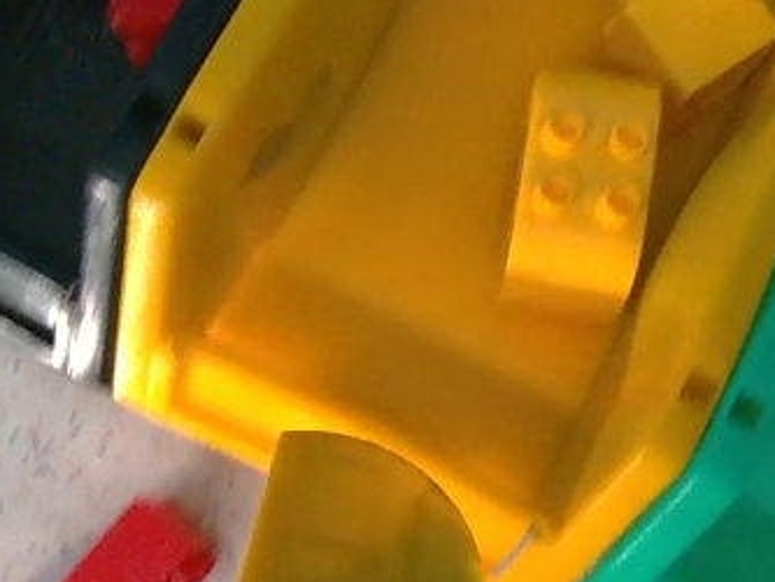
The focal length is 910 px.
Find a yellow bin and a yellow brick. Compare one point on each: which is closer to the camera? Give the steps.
Yellow bin: at (326, 192), depth ≈ 25.7 cm
Yellow brick: at (596, 122), depth ≈ 22.3 cm
Depths: 22.3 < 25.7
Closer to the camera: yellow brick
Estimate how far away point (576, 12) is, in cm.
26.1
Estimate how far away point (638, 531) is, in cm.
19.1
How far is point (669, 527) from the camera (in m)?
0.187
